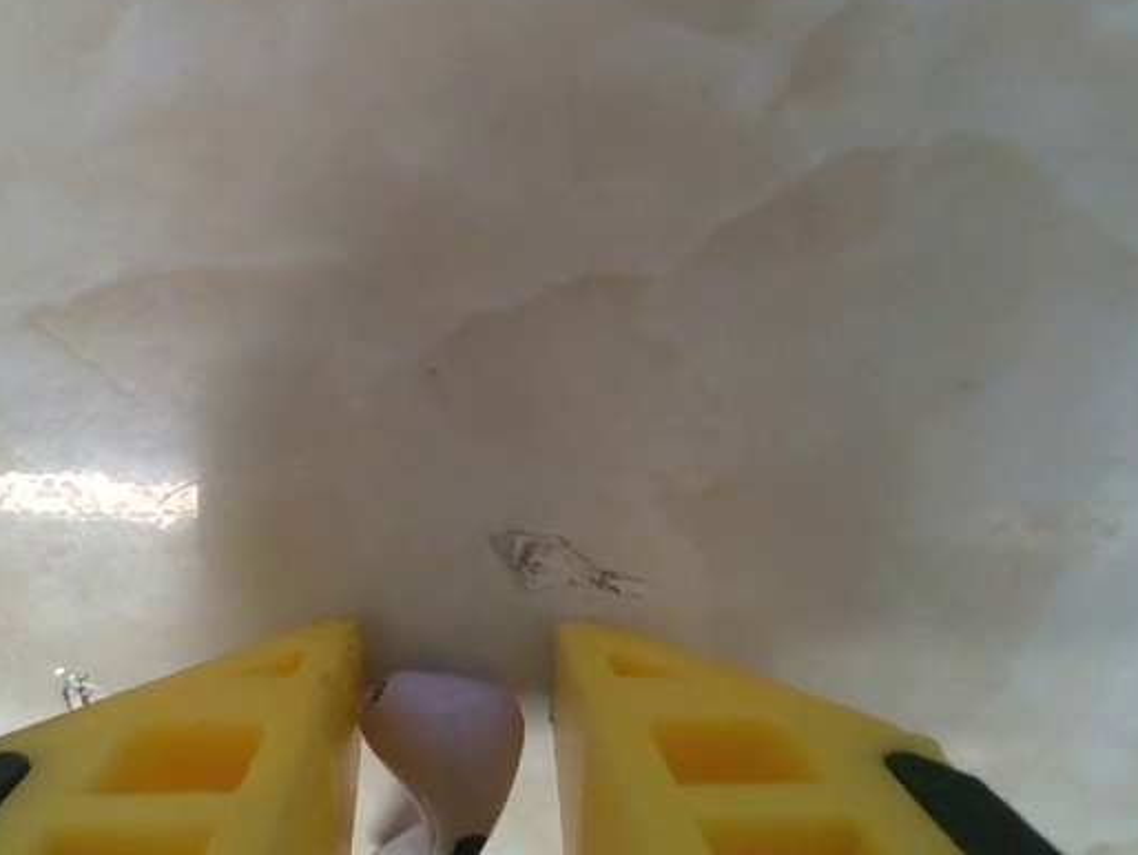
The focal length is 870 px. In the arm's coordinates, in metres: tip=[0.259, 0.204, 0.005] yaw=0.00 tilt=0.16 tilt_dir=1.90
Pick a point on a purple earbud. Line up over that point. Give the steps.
Purple earbud: at (443, 747)
Spot straight below the gripper: (460, 661)
Error right in the picture ≈ -0.001 m
Error up in the picture ≈ -0.002 m
Picture right, in the arm's axes = (cos(yaw), sin(yaw)) = (cos(0.00), sin(0.00)) = (1.000, 0.000)
Picture up, in the arm's axes = (-sin(yaw), cos(yaw)) = (0.000, 1.000)
Move = error right × picture right + error up × picture up = -0.001 × (1.000, 0.000) + (-0.002) × (0.000, 1.000) = (-0.001, -0.002) m
New position = tip + move = (0.259, 0.204) + (-0.001, -0.002) = (0.258, 0.202) m
Distance to move = √((-0.001)² + (-0.002)²) = 0.002 m
Lined up to begin with (within 0.02 m)? 0.002 < 0.02, so yes
